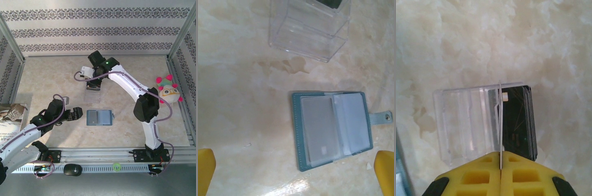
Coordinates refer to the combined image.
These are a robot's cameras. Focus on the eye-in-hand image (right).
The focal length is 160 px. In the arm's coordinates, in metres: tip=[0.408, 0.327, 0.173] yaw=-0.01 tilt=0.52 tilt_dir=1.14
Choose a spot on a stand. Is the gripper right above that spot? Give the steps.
Stand: at (465, 122)
Where the gripper would land: (475, 124)
Error right in the image ≈ -0.015 m
Error up in the image ≈ 0.003 m
Image right, in the arm's axes = (cos(yaw), sin(yaw)) = (cos(-0.01), sin(-0.01)) = (1.000, -0.010)
Image up, in the arm's axes = (-sin(yaw), cos(yaw)) = (0.010, 1.000)
Move = error right × image right + error up × image up = -0.015 × (1.000, -0.010) + 0.003 × (0.010, 1.000) = (-0.015, 0.003) m
Target = tip + move = (0.408, 0.327) + (-0.015, 0.003) = (0.393, 0.330) m
Distance to move = √((-0.015)² + 0.003²) = 0.015 m
Lined up (within 0.02 m)? 0.015 < 0.02, so yes
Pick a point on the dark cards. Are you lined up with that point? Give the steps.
Dark cards: at (519, 122)
Where the gripper would land: (475, 124)
Error right in the image ≈ 0.048 m
Error up in the image ≈ 0.008 m
Image right, in the arm's axes = (cos(yaw), sin(yaw)) = (cos(-0.01), sin(-0.01)) = (1.000, -0.010)
Image up, in the arm's axes = (-sin(yaw), cos(yaw)) = (0.010, 1.000)
Move = error right × image right + error up × image up = 0.048 × (1.000, -0.010) + 0.008 × (0.010, 1.000) = (0.048, 0.008) m
Target = tip + move = (0.408, 0.327) + (0.048, 0.008) = (0.456, 0.335) m
Distance to move = √(0.048² + 0.008²) = 0.049 m
Lined up (within 0.02 m)? 0.049 ≥ 0.02, so no
